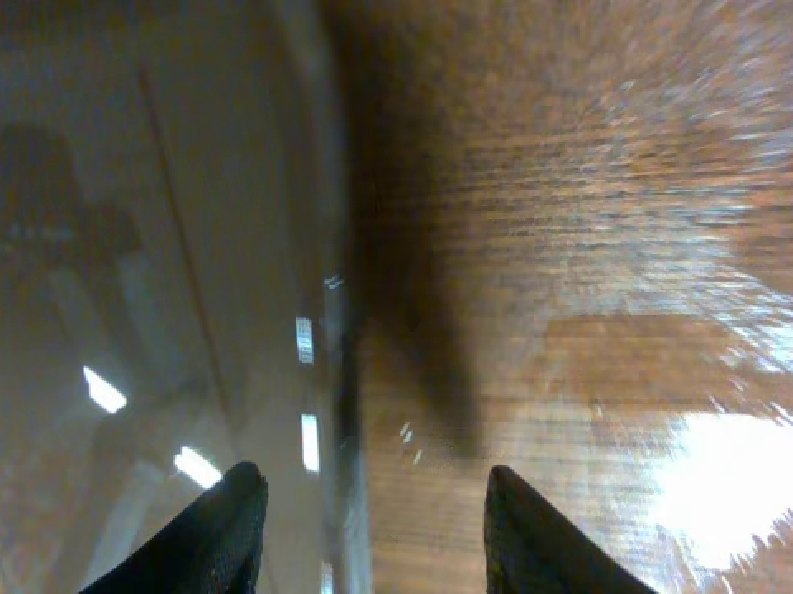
From the end effector fingertips to the soft glare located at (x=104, y=395) it is 0.068 m.
